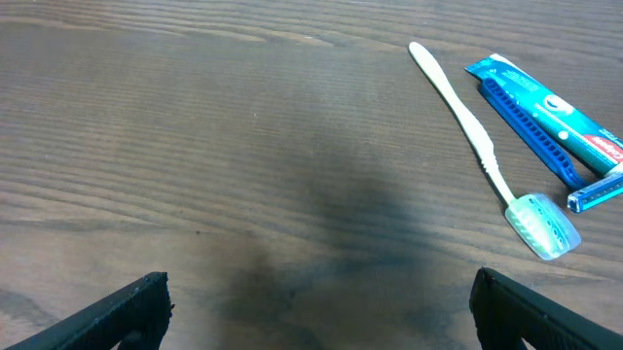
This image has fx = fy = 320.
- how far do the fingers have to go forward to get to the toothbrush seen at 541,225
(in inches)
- About 3.0 inches
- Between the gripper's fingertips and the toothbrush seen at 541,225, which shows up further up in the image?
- The toothbrush seen at 541,225
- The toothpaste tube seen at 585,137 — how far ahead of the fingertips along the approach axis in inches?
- About 4.9 inches
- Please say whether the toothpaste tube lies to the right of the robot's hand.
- Yes
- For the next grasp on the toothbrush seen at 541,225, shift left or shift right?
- Right
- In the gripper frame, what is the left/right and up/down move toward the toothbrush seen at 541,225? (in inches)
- Right by 5.1 inches; down by 1.2 inches
